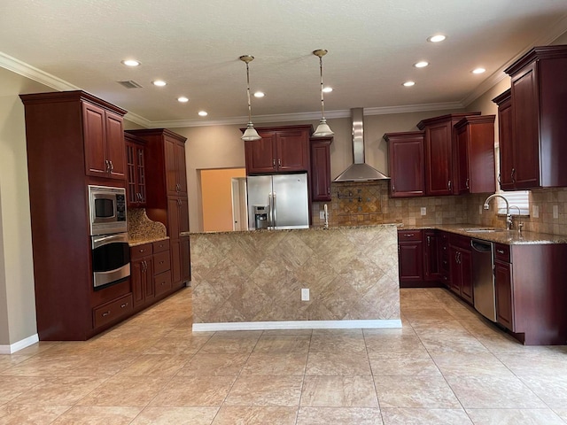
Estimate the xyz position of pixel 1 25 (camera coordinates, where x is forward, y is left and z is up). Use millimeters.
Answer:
(3154, 2248, 1492)

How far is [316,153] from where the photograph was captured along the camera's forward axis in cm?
643

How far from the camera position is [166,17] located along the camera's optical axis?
3160 mm

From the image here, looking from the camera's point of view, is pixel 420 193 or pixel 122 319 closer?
pixel 122 319

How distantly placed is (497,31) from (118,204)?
428 centimetres

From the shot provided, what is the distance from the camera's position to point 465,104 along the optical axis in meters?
6.29

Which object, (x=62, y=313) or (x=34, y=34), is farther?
(x=62, y=313)

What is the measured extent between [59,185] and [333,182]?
407 cm

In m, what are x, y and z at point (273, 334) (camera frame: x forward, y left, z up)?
(4.03, 0.10, -1.24)

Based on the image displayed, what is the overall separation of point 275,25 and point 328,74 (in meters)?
1.48

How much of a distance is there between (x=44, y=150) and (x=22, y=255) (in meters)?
1.06

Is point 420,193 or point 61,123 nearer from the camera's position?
point 61,123

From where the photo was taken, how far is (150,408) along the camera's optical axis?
2596 millimetres

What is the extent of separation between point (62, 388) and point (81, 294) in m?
1.22

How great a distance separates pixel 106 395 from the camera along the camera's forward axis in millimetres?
2812

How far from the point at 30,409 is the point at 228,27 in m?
3.24

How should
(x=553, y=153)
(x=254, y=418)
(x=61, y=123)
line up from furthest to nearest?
(x=61, y=123), (x=553, y=153), (x=254, y=418)

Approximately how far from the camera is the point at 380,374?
298 centimetres

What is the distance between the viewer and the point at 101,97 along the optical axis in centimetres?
532

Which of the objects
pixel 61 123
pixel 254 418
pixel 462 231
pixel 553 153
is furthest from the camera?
pixel 462 231

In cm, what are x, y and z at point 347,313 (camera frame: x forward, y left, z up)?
(414, -67, -106)

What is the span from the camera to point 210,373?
313 cm

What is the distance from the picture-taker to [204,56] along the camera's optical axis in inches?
158
